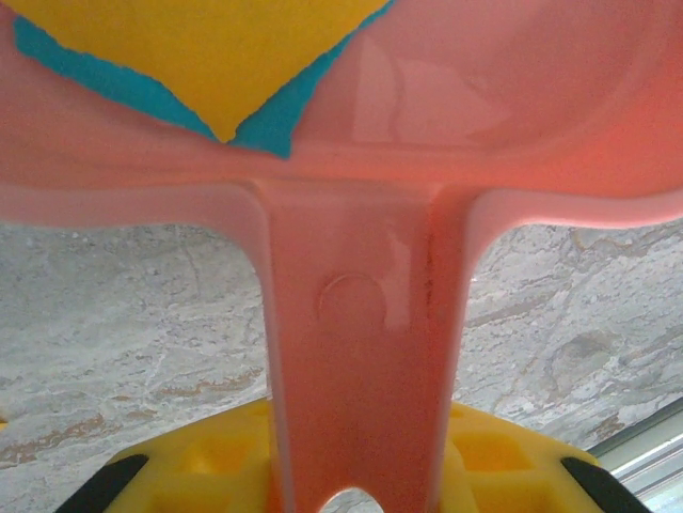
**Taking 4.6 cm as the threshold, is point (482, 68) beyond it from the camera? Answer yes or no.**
yes

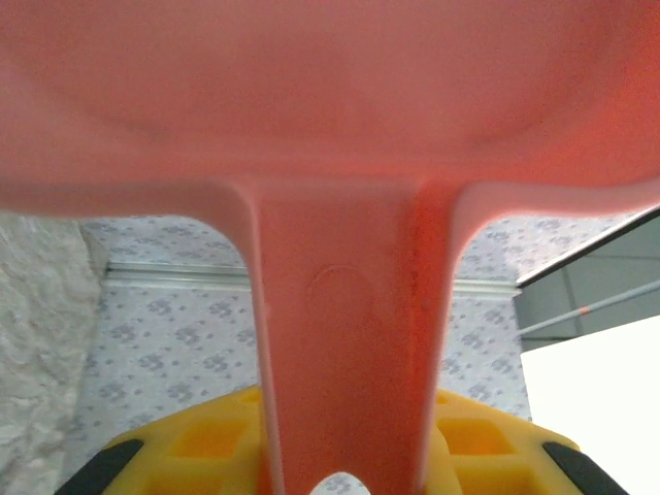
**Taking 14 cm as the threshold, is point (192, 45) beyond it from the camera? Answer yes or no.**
no

